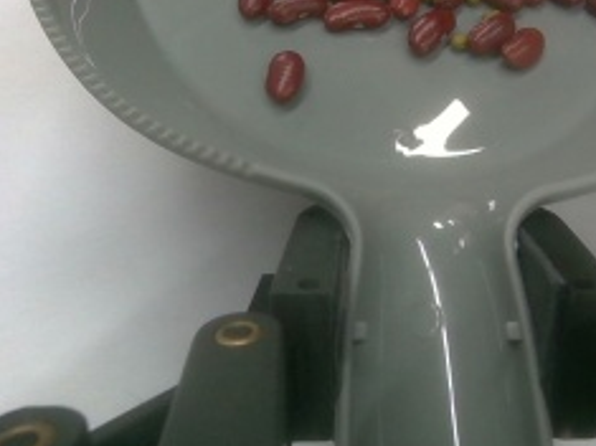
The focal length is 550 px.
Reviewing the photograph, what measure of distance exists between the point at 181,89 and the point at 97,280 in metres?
0.06

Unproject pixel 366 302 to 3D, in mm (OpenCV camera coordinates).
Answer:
(11, 13, 87)

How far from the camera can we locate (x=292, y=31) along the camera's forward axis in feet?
0.46

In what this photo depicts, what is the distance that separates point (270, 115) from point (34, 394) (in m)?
0.09

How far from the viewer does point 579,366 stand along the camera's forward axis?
7.1 centimetres

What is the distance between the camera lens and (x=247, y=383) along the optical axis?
0.06 m

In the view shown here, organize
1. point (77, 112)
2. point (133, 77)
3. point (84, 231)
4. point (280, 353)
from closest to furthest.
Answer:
point (280, 353), point (133, 77), point (84, 231), point (77, 112)

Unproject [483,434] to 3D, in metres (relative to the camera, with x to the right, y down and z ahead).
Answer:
(0.026, 0.029, 0.074)

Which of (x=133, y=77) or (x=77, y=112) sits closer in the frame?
(x=133, y=77)

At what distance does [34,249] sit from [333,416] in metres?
0.12

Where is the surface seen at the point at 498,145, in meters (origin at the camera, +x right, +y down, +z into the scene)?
(0.043, -0.017, 0.113)

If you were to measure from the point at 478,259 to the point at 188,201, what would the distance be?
0.332 ft

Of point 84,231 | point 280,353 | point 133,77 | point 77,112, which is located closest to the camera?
point 280,353

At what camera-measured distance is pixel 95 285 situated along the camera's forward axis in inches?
6.09

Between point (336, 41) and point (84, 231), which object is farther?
point (84, 231)

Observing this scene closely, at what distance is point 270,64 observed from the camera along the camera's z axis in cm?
13.0

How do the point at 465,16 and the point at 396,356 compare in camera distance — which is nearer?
the point at 396,356

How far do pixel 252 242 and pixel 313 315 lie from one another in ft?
0.28

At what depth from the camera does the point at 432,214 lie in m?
0.09

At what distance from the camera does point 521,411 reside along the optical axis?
0.243 feet

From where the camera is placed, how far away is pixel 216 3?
5.71 inches

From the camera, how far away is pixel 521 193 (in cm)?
9.3
